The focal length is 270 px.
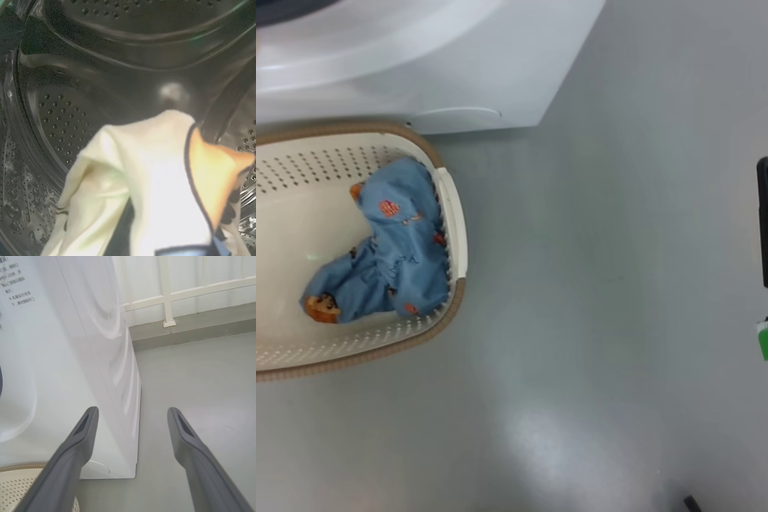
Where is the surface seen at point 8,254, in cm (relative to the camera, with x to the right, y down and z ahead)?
(-8.8, 9.4, 20.7)

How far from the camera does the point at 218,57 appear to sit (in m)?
0.423

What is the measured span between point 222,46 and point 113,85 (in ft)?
0.591

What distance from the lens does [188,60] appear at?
0.426 meters

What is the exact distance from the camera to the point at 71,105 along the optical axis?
0.463m

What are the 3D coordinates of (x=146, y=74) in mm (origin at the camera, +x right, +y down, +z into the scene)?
(29, -82, 439)

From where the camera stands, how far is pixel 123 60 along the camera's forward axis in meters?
0.440

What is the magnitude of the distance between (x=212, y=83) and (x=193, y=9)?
11.1 centimetres

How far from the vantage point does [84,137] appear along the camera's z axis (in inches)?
18.32

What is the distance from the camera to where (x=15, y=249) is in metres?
0.216

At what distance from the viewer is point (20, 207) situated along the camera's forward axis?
0.373 meters

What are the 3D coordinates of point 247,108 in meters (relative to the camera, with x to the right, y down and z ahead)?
(0.196, -0.033, 0.437)

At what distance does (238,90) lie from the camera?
1.415 feet

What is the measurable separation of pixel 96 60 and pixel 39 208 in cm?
23.4

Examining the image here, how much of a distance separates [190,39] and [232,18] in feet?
0.224

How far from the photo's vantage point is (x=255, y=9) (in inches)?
15.48

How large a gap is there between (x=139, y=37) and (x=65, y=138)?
198 mm
